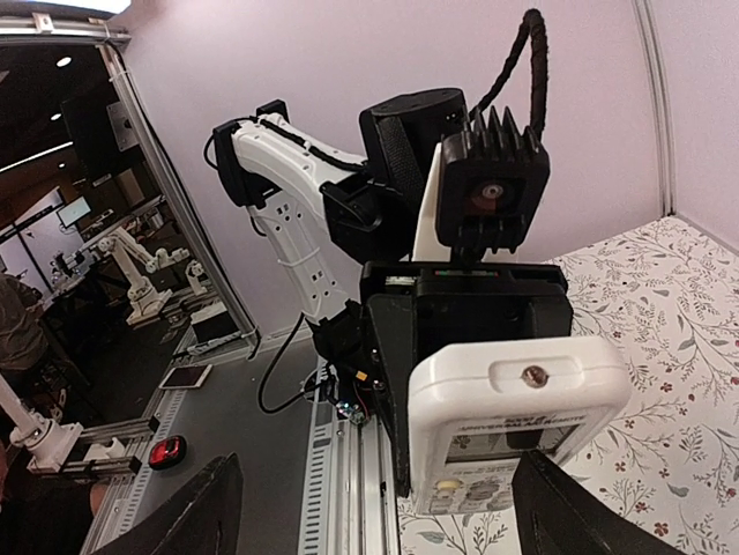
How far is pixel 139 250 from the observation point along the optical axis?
1183 millimetres

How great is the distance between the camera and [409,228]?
289 millimetres

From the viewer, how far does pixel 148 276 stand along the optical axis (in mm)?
1263

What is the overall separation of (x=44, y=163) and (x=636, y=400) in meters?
4.912

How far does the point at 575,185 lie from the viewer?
73.3 centimetres

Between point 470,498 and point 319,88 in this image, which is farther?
point 319,88

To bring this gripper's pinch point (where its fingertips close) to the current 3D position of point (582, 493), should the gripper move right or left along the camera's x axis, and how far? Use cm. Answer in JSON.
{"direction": "right", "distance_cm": 4.3}

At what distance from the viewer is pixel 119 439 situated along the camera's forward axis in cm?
68.8

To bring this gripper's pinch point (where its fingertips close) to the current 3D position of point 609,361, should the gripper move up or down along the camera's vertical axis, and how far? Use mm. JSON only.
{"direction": "up", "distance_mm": 35}

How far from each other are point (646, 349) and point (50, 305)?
12.790 ft

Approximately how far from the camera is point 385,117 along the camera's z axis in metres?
0.208

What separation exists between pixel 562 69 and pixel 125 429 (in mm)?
1165

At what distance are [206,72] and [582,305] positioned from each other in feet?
2.569

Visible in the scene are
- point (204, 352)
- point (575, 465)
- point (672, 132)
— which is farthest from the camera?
point (204, 352)

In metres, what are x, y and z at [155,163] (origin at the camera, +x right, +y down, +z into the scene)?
(-0.419, -0.217, 0.665)

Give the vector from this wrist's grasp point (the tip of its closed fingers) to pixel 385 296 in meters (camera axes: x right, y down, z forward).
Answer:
(0.005, -0.044, 0.076)

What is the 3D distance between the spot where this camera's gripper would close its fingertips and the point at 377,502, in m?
0.414

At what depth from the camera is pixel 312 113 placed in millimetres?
663

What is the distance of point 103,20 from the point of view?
1.577 ft

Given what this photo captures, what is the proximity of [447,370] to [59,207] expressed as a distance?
14.597 ft

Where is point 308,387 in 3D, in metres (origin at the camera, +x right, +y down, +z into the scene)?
(-0.110, 0.197, 0.670)

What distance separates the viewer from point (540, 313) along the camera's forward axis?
0.520ft

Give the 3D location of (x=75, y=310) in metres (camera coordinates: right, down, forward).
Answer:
(-2.781, 0.327, 2.976)

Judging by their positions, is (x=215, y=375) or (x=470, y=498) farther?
(x=215, y=375)

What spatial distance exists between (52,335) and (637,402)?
146.26 inches

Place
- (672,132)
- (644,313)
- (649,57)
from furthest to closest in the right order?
(672,132), (649,57), (644,313)

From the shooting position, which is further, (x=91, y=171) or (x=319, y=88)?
(x=91, y=171)
